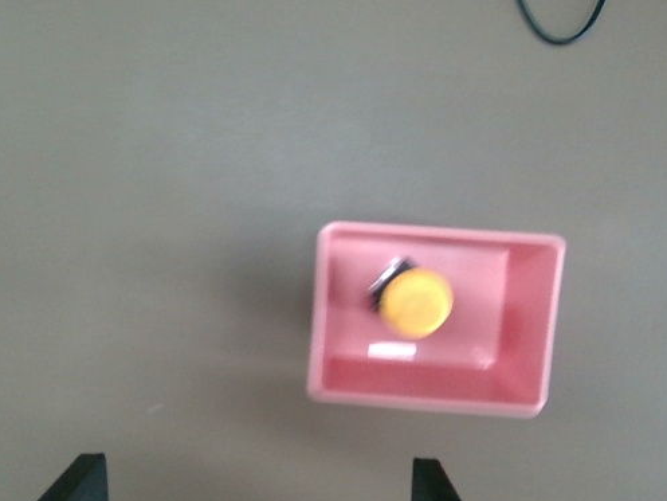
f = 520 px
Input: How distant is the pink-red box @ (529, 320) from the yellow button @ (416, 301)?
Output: around 9.7 cm
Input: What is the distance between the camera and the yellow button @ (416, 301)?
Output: around 30.3 cm
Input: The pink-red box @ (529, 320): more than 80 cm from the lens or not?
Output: no
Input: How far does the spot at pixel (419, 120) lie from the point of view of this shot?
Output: around 37.9 cm
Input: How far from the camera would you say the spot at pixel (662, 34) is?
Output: around 37.9 cm
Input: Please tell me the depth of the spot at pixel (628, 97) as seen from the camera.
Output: around 38.1 cm
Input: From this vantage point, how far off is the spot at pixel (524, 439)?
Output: around 39.6 cm
